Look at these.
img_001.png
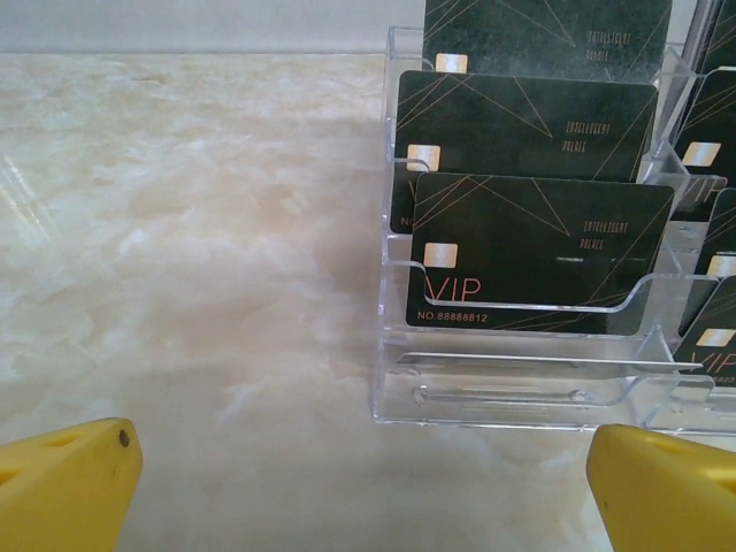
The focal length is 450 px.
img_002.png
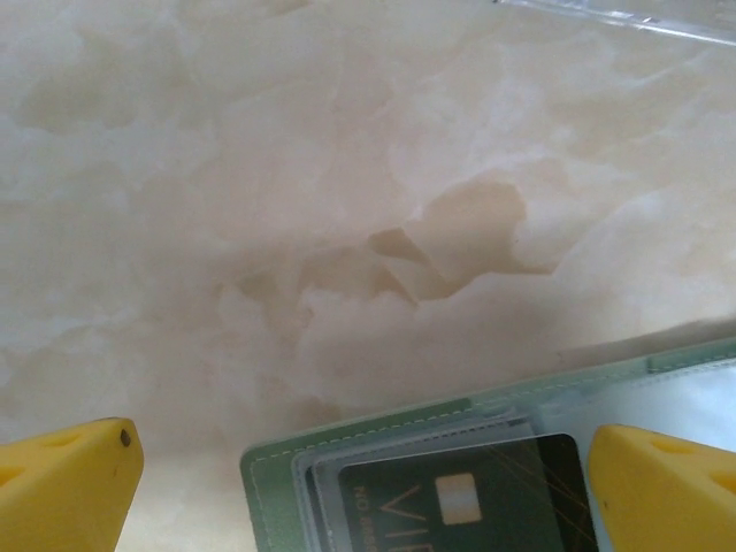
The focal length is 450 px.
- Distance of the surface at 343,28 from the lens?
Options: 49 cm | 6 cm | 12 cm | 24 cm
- 12 cm
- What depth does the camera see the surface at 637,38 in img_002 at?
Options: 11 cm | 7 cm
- 11 cm
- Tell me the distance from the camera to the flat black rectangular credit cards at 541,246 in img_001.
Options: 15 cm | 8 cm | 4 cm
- 15 cm
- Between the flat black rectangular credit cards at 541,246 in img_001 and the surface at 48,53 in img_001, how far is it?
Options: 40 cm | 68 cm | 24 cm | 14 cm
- 40 cm
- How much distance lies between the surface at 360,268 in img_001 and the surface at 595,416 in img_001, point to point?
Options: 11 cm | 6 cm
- 11 cm
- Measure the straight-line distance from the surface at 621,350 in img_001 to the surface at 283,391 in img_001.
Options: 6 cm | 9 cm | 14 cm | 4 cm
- 14 cm
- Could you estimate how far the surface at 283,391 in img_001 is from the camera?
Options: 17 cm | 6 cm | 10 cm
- 17 cm
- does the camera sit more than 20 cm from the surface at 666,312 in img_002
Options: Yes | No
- No
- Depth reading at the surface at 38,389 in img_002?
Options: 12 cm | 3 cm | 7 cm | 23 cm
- 12 cm
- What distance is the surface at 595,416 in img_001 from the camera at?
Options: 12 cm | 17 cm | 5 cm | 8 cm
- 17 cm
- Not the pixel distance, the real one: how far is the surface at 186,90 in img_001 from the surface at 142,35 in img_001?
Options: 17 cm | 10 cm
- 10 cm
